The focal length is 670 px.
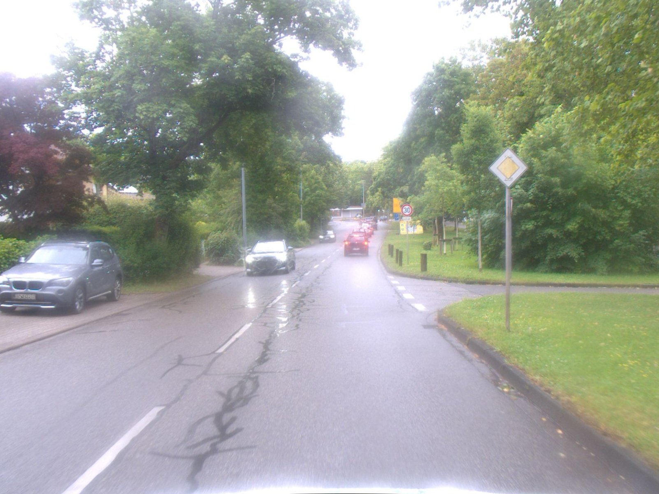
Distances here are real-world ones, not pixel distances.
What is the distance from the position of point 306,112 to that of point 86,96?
22.6 feet

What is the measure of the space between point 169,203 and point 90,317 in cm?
801

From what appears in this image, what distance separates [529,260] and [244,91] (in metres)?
15.9

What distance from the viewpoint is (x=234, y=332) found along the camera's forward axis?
10847 mm

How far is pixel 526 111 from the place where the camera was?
47.2 meters

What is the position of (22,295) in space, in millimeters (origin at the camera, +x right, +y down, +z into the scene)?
(-6661, 999, 14558)

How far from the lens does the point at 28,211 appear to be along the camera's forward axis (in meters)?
22.5

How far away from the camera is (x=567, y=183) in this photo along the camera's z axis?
2986 cm

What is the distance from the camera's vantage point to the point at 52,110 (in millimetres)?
21238

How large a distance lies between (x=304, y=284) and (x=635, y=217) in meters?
15.7

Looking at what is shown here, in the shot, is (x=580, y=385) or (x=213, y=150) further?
(x=213, y=150)

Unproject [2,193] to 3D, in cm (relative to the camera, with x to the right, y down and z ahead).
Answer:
(-1134, -177, 2325)

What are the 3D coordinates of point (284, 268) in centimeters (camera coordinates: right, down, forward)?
(-198, 90, 2957)

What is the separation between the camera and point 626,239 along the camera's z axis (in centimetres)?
2827

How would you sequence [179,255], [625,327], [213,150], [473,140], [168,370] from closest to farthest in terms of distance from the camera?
[168,370] < [625,327] < [179,255] < [473,140] < [213,150]

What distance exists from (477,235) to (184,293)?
16.7 m

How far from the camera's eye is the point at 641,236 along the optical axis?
27.9 metres

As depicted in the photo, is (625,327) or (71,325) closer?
(625,327)

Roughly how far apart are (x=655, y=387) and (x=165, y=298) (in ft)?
49.1

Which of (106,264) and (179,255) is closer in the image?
(106,264)

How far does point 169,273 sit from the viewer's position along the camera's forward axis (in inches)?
898

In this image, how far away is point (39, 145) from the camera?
822 inches

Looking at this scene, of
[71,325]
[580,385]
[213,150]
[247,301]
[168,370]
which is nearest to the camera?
[580,385]
